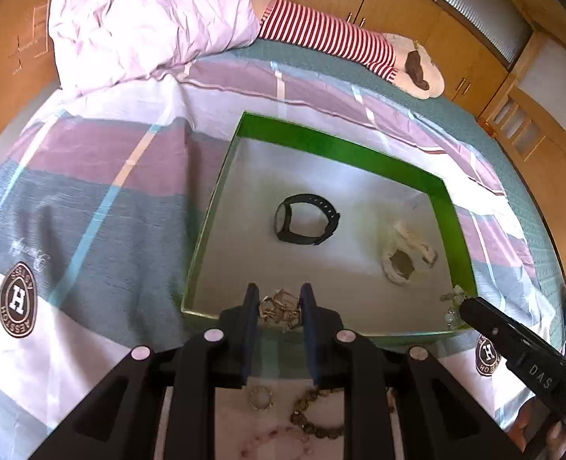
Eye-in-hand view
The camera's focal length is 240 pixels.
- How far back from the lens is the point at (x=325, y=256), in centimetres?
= 25.0
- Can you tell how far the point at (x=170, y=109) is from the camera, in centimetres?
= 31.1
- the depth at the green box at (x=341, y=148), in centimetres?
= 26.1
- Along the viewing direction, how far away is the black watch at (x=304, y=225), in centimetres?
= 26.1
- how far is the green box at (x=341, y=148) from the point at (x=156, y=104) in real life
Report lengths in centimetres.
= 29.9
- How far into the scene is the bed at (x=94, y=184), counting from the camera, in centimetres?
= 21.9
